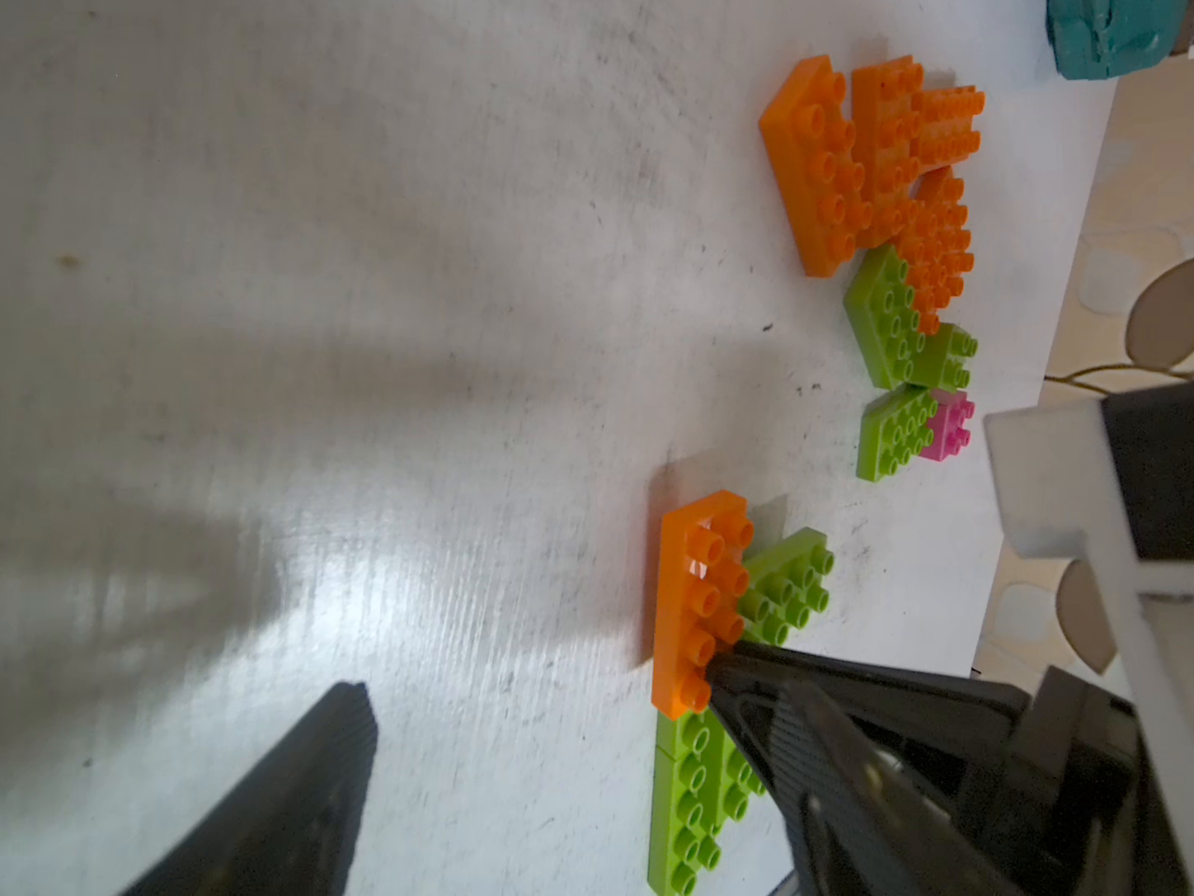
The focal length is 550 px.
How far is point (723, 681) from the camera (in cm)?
16.9
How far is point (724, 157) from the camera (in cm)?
16.8
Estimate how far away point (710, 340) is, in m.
0.18
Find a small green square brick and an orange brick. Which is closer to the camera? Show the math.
Small green square brick: at (883, 316), depth ≈ 24.3 cm
Orange brick: at (707, 533), depth ≈ 16.4 cm
Depths: 16.4 < 24.3
Closer to the camera: orange brick
